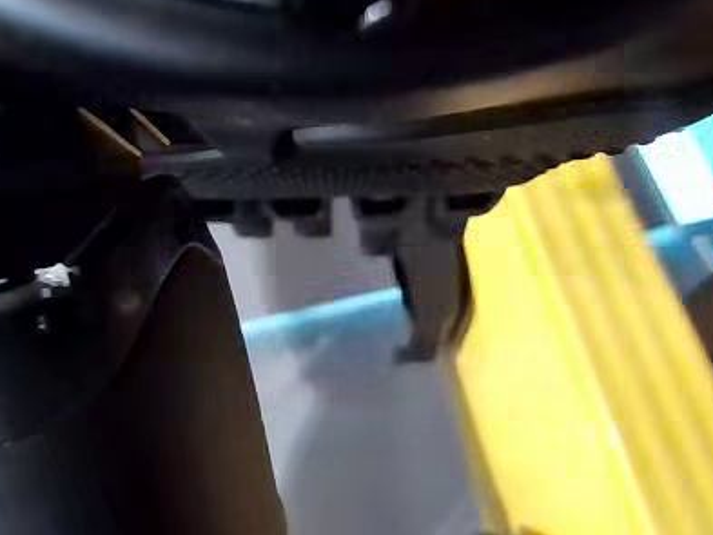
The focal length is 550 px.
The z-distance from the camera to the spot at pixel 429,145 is 7.3 cm.
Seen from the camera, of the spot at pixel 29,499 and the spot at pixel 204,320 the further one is the spot at pixel 204,320.
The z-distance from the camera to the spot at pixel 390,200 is 9.4 cm.
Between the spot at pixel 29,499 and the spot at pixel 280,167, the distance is 5.1 cm.
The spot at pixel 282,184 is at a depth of 8.4 cm.
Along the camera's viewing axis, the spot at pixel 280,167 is 7.8 cm out.
